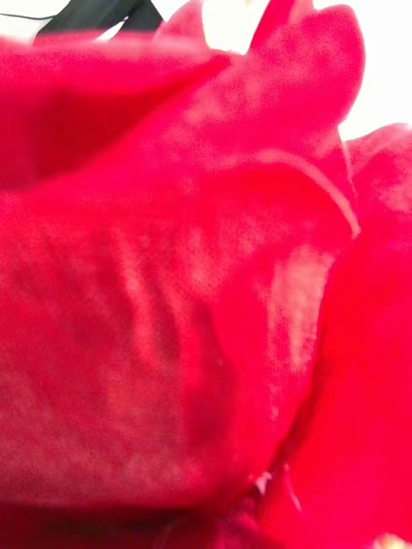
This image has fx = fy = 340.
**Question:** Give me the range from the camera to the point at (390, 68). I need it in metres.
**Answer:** 1.570

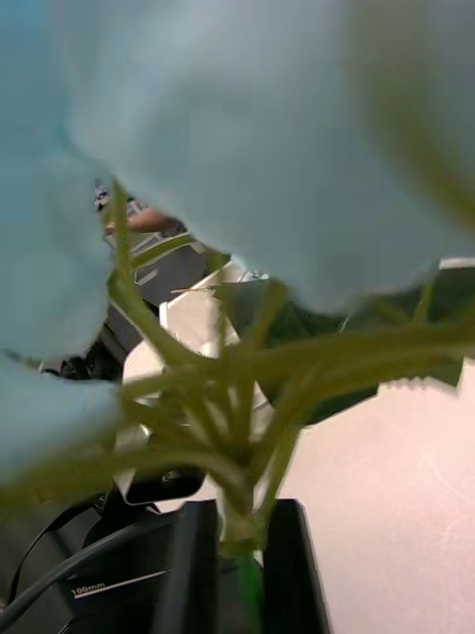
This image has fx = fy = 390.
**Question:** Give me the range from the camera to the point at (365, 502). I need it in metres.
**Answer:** 0.397

